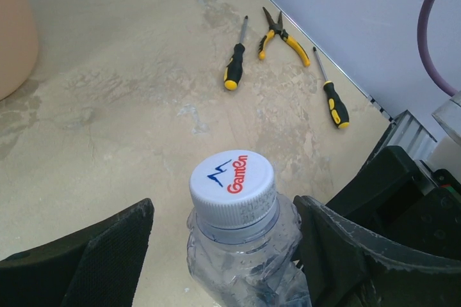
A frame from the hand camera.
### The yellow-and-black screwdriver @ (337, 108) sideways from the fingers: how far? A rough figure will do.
right 0.19 metres

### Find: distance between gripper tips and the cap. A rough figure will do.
about 0.04 metres

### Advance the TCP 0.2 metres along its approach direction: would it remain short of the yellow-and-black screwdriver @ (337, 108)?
yes

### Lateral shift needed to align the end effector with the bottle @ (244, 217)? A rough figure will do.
right 0.01 metres

